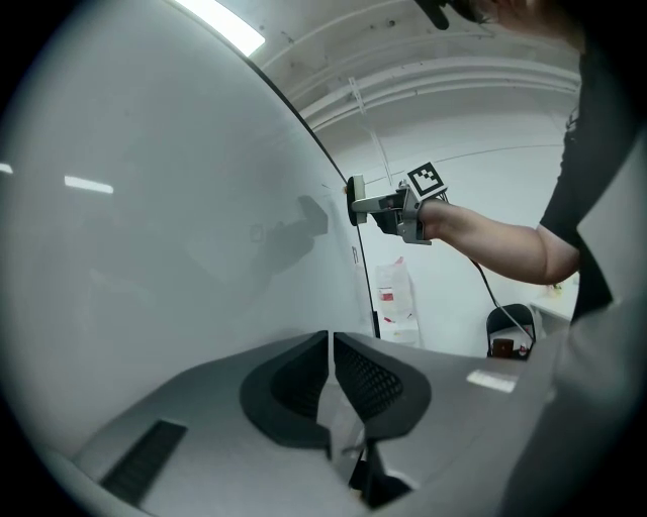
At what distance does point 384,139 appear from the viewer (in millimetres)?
1345

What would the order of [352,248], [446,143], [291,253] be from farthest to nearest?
[446,143]
[352,248]
[291,253]

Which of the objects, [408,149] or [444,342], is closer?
[444,342]

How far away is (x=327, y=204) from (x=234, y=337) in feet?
1.028

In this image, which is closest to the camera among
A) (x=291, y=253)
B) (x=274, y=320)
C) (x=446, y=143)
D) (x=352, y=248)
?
(x=274, y=320)

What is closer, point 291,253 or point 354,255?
point 291,253

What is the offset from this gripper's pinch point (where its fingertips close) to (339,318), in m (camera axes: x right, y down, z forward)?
(0.016, 0.062, 0.169)

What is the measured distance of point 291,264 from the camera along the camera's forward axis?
178mm

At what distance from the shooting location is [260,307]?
0.404ft

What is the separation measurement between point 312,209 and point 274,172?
10.1 centimetres

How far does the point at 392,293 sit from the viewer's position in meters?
1.084

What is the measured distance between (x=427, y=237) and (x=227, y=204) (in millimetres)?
337

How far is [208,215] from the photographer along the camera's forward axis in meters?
0.093

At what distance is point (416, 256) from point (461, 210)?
1.131 m

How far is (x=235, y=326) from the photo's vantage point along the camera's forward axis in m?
0.097

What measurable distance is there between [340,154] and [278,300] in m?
1.926

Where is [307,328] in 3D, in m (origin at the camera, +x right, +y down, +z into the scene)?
(-0.023, 0.089, 0.180)

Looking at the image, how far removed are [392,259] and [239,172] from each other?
4.504 feet

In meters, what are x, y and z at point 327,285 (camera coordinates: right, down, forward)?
(0.001, 0.046, 0.257)

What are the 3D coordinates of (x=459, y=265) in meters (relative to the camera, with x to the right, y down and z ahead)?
(1.115, 0.058, 1.041)

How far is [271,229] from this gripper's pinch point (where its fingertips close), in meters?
0.116

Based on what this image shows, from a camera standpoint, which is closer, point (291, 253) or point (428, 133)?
point (291, 253)

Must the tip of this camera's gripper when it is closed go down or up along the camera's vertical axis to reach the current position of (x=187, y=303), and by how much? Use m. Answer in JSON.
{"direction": "up", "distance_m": 0.026}

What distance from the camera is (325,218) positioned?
31.0 cm

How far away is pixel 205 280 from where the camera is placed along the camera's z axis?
8.5cm

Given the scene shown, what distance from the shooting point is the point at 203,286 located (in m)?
0.083

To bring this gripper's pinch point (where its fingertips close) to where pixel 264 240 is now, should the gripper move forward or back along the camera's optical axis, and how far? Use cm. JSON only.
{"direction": "forward", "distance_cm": 3.3}
